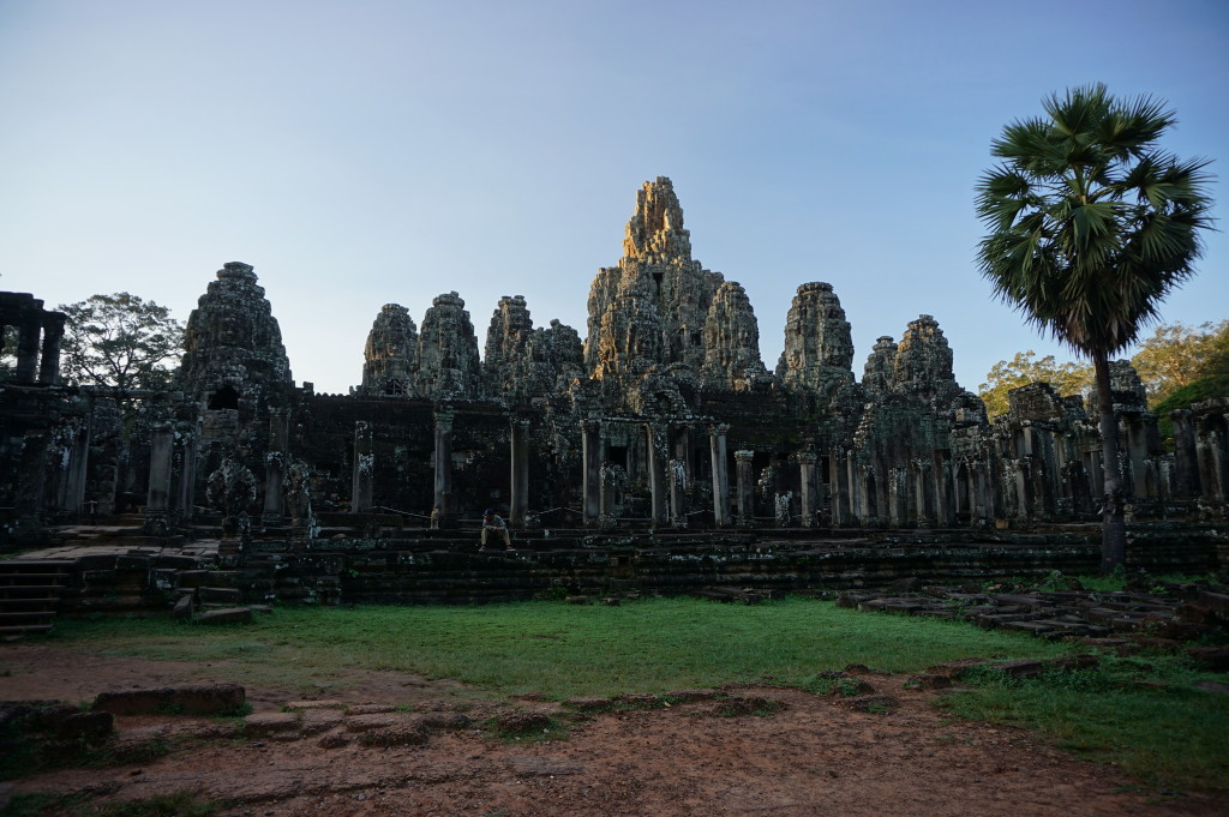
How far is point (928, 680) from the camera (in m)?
6.148
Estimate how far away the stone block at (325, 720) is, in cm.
478.5
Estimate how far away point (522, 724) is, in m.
4.805
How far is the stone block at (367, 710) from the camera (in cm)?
503.9
